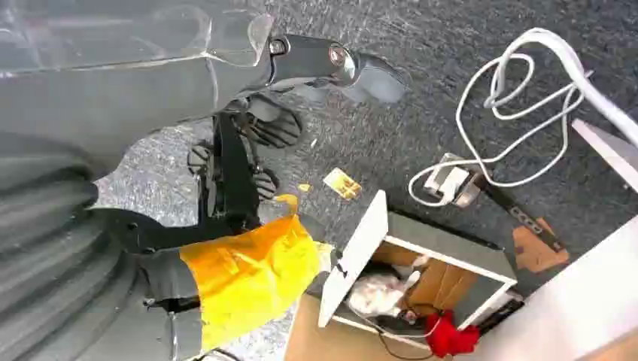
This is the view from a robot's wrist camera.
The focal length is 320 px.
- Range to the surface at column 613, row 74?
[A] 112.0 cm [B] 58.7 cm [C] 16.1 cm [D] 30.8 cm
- B
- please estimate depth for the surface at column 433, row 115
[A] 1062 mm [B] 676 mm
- B
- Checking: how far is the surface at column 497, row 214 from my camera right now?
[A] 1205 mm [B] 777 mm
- B
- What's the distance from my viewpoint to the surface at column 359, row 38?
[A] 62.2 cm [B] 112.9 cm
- A
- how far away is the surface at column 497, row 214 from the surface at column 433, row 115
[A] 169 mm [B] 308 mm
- B
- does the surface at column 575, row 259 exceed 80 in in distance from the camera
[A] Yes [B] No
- B
